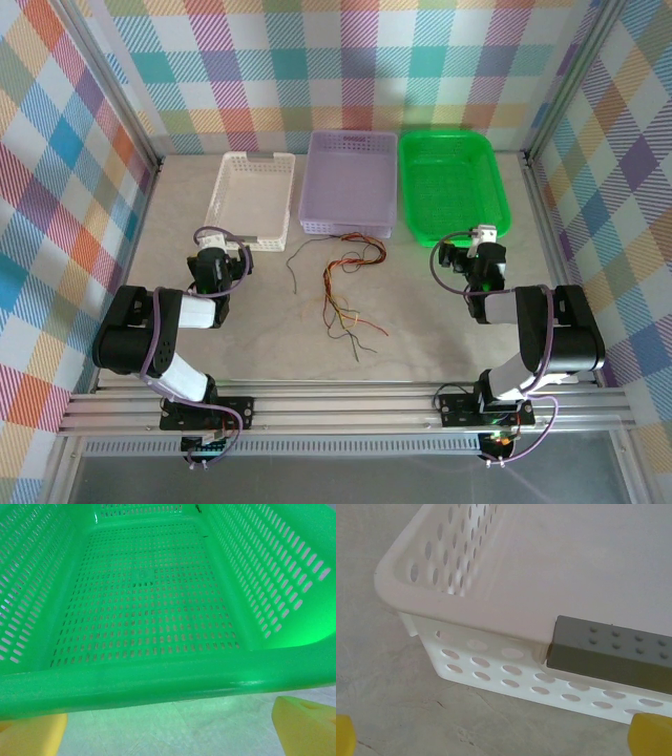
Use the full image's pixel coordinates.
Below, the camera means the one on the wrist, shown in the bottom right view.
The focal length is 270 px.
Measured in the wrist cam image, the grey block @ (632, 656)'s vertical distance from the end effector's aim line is 3 centimetres up.
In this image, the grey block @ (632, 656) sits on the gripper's right.
